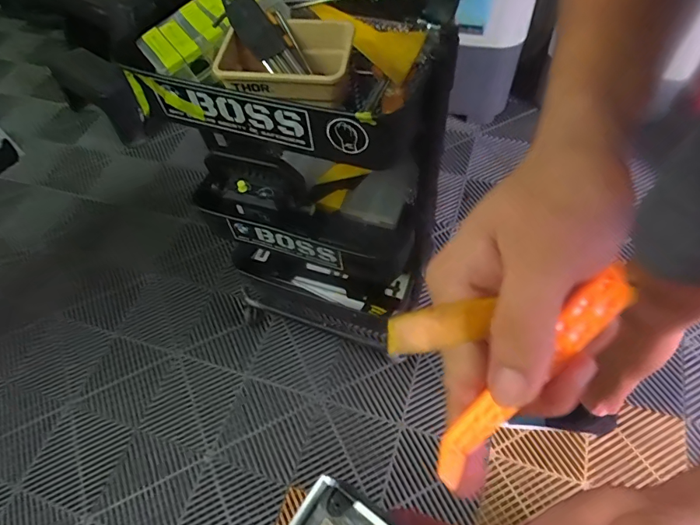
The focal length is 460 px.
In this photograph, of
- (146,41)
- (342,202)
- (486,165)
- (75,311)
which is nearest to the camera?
(146,41)

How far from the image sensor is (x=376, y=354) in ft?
3.75

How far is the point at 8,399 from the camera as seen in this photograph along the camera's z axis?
1156 mm

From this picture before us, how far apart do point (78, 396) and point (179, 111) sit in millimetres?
890

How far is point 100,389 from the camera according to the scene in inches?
45.46

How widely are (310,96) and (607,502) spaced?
19.18 inches

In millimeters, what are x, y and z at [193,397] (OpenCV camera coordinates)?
(-385, 332, 1126)

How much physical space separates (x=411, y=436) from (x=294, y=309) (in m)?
0.40

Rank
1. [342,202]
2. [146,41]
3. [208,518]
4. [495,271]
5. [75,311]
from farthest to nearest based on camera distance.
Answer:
[75,311] → [208,518] → [342,202] → [146,41] → [495,271]

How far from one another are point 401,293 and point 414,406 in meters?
0.27

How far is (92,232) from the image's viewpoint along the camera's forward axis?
1.46m

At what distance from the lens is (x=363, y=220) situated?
2.825 feet

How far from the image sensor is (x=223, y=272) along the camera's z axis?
1309 mm

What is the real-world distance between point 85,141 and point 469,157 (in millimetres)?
1290

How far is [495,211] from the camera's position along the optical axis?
191mm

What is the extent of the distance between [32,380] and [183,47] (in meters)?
1.02

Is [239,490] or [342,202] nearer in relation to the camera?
[342,202]

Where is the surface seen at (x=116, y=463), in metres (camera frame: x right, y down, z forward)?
(-0.537, 0.463, 1.052)

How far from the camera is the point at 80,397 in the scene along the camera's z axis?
1149mm

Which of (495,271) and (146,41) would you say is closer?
(495,271)

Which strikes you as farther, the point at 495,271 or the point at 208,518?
the point at 208,518

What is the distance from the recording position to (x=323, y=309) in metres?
1.08

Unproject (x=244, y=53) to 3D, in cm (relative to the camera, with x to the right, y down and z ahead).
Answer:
(-13.7, -27.2, 59.4)
